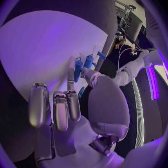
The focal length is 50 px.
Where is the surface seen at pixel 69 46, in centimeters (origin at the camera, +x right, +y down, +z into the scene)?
(-2.7, -5.9, 9.1)

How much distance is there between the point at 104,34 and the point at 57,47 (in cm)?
23.2

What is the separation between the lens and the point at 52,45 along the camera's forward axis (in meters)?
0.060

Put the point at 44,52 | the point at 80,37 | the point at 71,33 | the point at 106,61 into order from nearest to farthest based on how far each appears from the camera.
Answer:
1. the point at 44,52
2. the point at 71,33
3. the point at 80,37
4. the point at 106,61

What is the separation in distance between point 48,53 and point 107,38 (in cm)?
38.5

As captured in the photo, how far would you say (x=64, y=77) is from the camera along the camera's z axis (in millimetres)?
129

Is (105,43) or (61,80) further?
(105,43)

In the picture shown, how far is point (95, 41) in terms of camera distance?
0.165m

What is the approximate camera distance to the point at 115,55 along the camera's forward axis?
7.126 ft

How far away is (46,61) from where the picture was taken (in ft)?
0.213

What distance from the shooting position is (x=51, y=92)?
10.9 centimetres

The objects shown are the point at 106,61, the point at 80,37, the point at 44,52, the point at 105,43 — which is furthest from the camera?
the point at 106,61

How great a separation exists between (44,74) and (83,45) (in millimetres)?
106

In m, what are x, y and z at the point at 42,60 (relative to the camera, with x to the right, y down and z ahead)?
(-0.060, -0.029, 0.058)

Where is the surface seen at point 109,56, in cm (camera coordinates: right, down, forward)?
(126.8, -107.8, 226.9)

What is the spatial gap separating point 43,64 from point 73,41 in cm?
6.7

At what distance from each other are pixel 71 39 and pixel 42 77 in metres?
0.076

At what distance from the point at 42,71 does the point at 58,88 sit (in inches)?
2.68

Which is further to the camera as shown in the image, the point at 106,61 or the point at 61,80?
the point at 106,61

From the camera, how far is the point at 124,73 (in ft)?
1.055

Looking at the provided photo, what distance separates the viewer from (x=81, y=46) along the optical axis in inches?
4.65

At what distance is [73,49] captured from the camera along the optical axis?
0.103m
